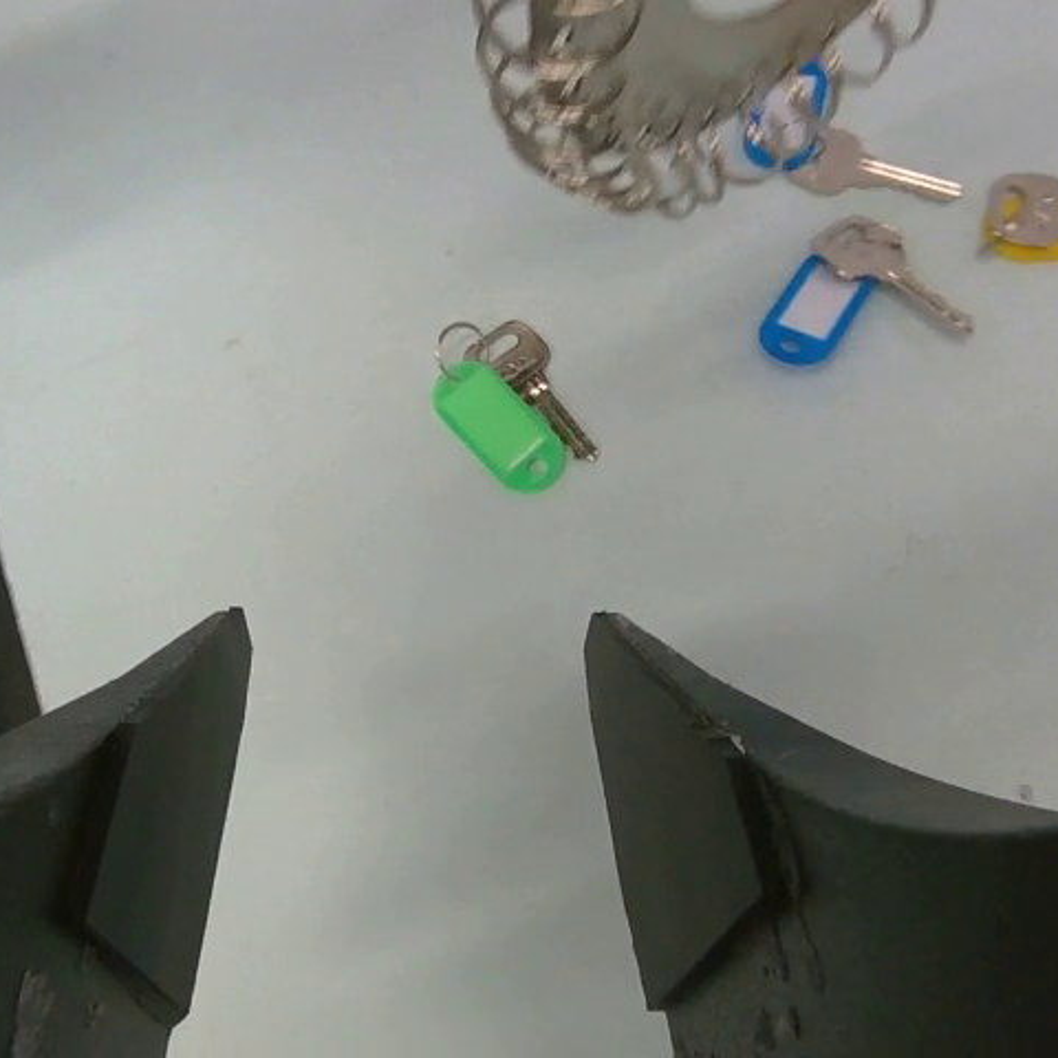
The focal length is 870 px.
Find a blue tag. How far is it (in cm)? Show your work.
Location: (816, 309)
Opposite edges: (785, 293), (845, 333)
Size in the image = √((845 − 785)² + (333 − 293)²) = 72 px
Physical size ≈ 2.1 cm
Distance from the camera = focal length × physical size / size in the image = 870 × 2.1 / 72 = 25.4 cm
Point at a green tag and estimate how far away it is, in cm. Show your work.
Location: (508, 435)
Opposite edges: (445, 372), (554, 482)
Size in the image = √((554 − 445)² + (482 − 372)²) = 155 px
Physical size ≈ 4.8 cm
Distance from the camera = focal length × physical size / size in the image = 870 × 4.8 / 155 = 26.9 cm
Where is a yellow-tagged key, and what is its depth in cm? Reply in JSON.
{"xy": [1041, 221], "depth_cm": 25.8}
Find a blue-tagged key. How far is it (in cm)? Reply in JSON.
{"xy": [776, 120], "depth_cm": 27.8}
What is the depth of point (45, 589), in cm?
27.4
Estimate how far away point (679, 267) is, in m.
0.27
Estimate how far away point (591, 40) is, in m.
0.12
